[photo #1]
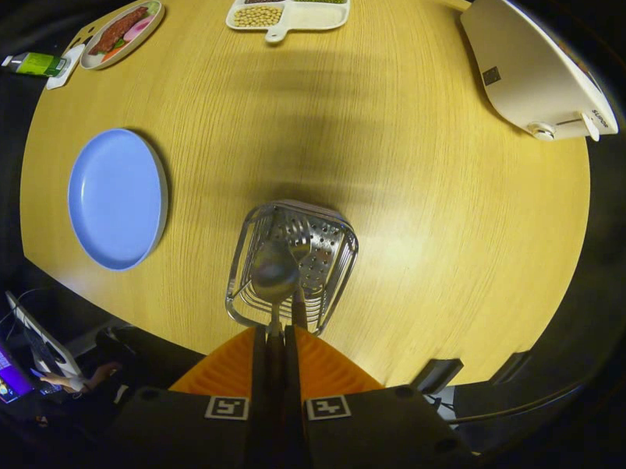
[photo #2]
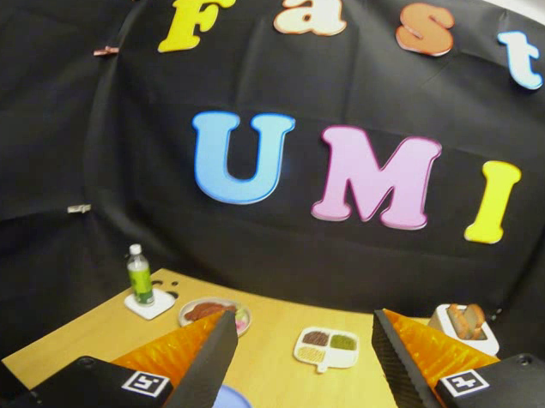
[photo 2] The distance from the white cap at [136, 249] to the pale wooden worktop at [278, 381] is 22 inches.
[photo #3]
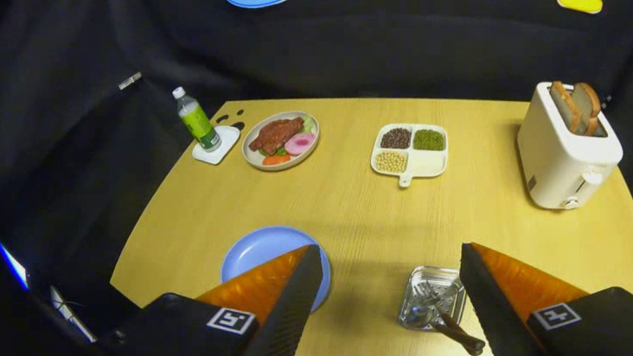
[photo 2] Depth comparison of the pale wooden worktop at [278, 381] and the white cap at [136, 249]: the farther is the white cap.
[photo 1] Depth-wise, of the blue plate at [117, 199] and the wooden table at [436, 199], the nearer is the wooden table.
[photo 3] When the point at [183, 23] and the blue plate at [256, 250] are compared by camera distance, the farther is the point at [183, 23].
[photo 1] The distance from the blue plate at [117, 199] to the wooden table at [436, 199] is 15 inches.
